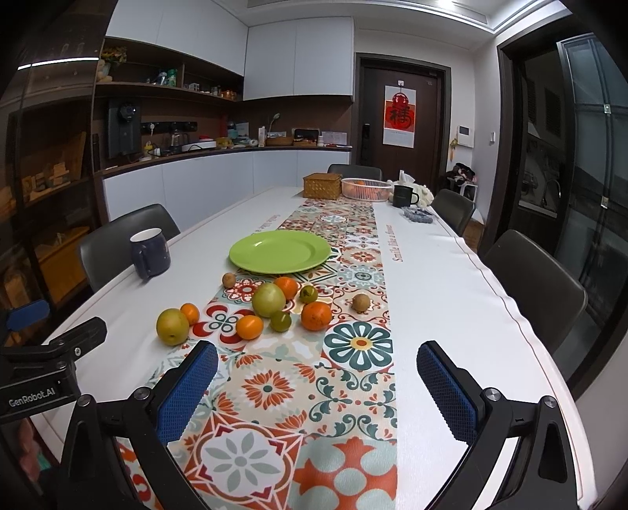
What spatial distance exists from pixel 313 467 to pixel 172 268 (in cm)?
47.8

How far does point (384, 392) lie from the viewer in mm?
240

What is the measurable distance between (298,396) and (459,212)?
897 millimetres

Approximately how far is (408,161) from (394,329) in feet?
7.984

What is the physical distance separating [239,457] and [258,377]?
0.333 ft

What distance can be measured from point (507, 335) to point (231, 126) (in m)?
2.761

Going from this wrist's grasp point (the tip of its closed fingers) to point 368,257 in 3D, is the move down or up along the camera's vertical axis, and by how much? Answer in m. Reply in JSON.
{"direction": "up", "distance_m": 0.065}

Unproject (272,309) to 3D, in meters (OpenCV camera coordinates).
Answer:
(-0.062, 0.055, 0.329)

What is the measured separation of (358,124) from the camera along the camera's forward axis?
205.1 centimetres

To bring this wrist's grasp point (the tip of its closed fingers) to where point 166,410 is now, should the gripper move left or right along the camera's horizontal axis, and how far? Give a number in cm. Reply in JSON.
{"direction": "left", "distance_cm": 5.1}

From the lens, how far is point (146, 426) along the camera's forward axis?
4.6 centimetres

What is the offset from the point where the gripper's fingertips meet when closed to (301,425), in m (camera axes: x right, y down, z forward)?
(-0.017, 0.117, 0.075)

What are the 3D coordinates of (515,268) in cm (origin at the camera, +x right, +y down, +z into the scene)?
(47.9, -0.4, 44.4)

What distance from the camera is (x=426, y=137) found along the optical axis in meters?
2.087

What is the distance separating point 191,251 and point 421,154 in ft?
8.078

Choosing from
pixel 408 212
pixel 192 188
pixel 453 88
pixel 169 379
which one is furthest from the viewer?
pixel 453 88

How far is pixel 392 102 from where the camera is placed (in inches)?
78.02

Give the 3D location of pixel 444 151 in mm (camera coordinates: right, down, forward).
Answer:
(1269, -1189, 1965)

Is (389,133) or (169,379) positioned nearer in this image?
(169,379)

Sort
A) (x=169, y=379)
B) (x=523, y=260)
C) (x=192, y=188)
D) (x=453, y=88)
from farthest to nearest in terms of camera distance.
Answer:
(x=453, y=88)
(x=192, y=188)
(x=523, y=260)
(x=169, y=379)

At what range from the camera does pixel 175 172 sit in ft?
3.708

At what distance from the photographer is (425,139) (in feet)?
6.885

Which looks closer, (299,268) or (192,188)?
(299,268)

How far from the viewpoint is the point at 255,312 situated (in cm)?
36.1

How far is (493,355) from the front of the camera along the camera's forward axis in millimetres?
274

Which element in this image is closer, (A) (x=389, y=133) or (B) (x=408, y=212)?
(B) (x=408, y=212)

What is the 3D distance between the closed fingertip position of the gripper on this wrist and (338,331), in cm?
20.8
